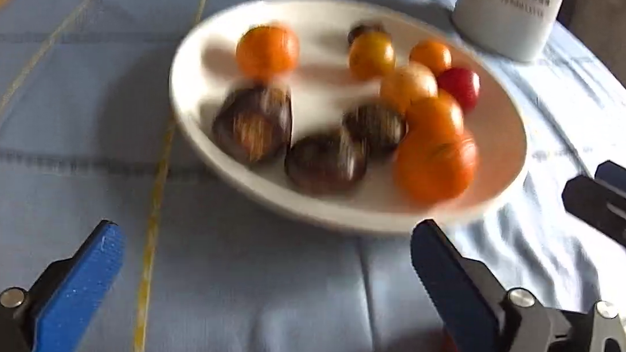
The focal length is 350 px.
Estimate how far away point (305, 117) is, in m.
0.239
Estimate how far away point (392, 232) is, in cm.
14.0
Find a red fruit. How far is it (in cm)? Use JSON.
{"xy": [458, 81], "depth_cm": 23.3}
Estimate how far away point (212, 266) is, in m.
0.162
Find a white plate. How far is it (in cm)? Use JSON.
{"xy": [203, 76], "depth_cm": 24.5}
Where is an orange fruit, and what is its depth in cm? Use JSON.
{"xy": [266, 50], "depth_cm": 24.1}
